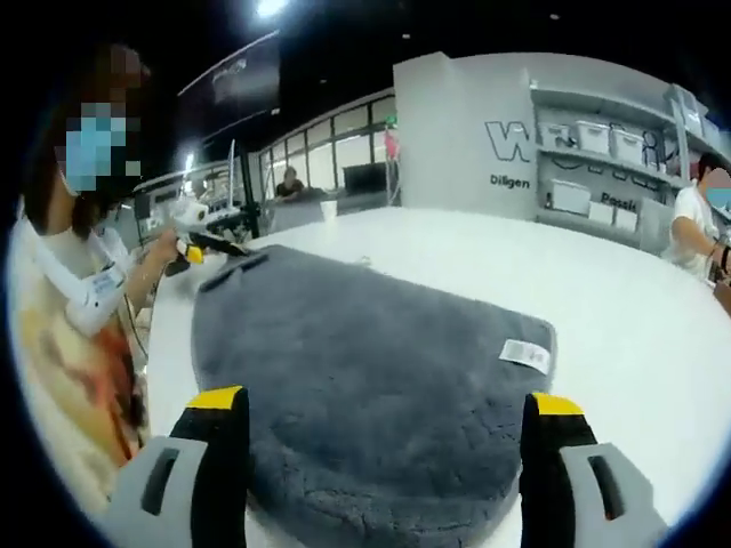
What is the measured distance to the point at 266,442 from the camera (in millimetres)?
130

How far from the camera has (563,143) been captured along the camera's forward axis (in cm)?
124.4

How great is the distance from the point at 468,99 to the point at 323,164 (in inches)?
131.83

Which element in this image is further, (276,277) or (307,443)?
(276,277)

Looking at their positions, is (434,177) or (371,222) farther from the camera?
(434,177)

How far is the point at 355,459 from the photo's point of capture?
122 millimetres

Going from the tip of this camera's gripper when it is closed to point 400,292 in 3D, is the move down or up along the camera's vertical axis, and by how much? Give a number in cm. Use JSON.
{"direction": "up", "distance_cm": 4.4}

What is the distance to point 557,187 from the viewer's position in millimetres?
1576

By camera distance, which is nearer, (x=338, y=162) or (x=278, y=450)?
(x=278, y=450)

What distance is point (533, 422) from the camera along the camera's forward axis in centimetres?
7.3

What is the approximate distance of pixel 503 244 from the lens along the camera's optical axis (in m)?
0.549

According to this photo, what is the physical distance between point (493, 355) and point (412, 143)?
3.016 meters

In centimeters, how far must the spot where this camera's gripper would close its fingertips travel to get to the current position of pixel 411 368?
7.8

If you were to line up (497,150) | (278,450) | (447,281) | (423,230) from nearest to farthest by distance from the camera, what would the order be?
1. (278,450)
2. (447,281)
3. (423,230)
4. (497,150)

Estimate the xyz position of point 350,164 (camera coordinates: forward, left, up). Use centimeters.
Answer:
(414.0, 53.0, 225.0)

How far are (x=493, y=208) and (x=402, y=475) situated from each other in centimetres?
280.4

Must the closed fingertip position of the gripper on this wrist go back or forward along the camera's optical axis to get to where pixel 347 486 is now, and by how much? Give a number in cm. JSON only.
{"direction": "back", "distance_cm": 2.3}

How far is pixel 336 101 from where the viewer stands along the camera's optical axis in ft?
10.904

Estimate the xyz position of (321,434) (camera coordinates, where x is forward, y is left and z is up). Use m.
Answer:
(0.140, 0.039, -0.103)

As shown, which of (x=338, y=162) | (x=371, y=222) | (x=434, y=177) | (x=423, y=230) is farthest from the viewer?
(x=338, y=162)

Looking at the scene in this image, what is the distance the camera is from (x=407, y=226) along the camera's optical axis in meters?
0.774

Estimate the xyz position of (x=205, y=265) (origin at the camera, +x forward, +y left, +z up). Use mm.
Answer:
(591, 520, 58)

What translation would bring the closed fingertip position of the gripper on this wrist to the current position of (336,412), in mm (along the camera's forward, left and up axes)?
(32, 42, -39)

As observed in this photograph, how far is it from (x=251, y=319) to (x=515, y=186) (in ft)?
8.891

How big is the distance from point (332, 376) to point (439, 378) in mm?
90

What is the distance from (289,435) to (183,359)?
19.7 centimetres

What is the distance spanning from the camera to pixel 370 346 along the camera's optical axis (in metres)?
0.233
